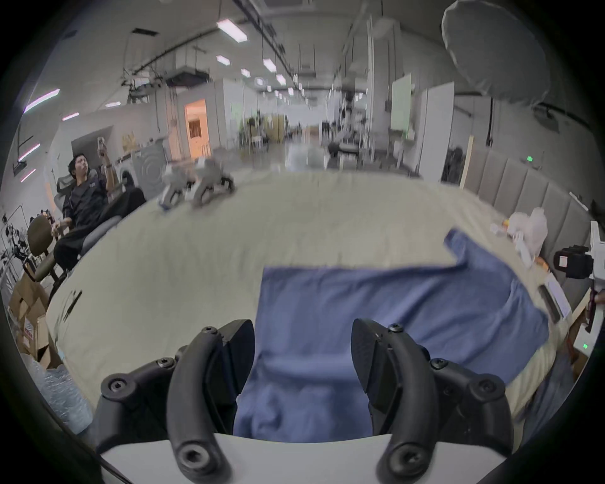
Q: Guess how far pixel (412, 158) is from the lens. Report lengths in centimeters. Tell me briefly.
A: Along the camera's viewing axis, pixel (412, 158) is 304.5 centimeters out.
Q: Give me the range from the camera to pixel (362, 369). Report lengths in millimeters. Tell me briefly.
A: Pixel (362, 369) appears at a camera distance of 85 millimeters.
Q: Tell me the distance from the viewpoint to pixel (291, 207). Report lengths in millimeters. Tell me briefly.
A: The z-distance from the camera to pixel (291, 207) is 558 millimeters.
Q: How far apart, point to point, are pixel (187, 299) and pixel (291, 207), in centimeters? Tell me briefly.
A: Pixel (187, 299) and pixel (291, 207) sit about 39.9 centimeters from each other.
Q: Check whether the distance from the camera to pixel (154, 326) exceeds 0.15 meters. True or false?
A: true
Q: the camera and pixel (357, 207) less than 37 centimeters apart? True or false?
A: false
